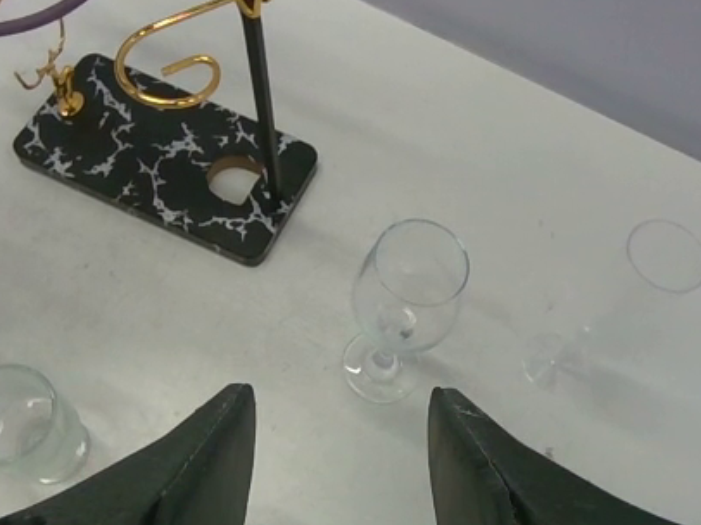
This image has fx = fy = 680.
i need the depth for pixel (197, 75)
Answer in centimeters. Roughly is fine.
72 cm
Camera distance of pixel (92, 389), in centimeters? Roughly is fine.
56 cm
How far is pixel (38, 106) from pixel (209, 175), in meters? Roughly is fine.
0.20 m
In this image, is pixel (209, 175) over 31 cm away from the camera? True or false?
true
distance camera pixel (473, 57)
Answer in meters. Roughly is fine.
0.77 m
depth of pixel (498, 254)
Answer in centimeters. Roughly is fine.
66 cm
